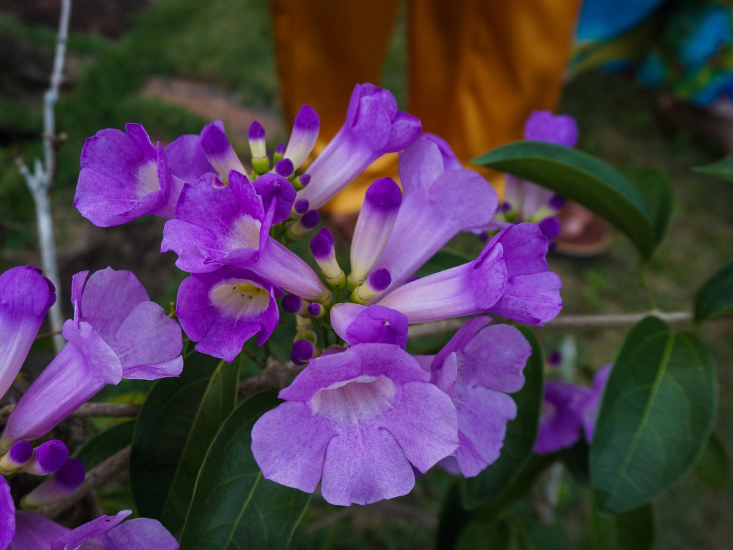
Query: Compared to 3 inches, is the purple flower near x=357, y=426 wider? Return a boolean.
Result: false
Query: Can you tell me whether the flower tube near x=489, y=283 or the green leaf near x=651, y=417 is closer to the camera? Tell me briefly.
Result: That would be the flower tube.
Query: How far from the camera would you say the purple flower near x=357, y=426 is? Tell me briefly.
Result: Maybe 9.8 inches.
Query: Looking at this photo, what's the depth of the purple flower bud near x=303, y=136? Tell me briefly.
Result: 11.8 inches or so.
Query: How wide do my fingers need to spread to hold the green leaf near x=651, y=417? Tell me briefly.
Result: Best guess: 1.6 inches.
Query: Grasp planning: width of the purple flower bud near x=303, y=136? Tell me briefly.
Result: I'd estimate 0.3 inches.
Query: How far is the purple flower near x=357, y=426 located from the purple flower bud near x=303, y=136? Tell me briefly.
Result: Straight line: 3.8 inches.
